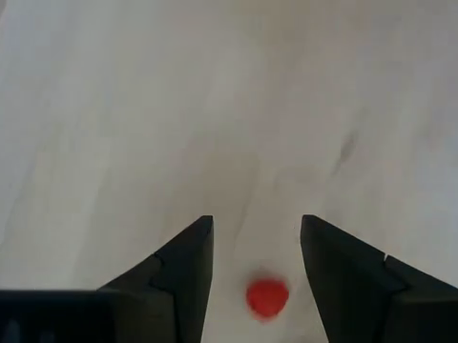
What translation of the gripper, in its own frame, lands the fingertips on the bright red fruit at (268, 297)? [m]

right by 0.021 metres, down by 0.092 metres, forward by 0.069 metres

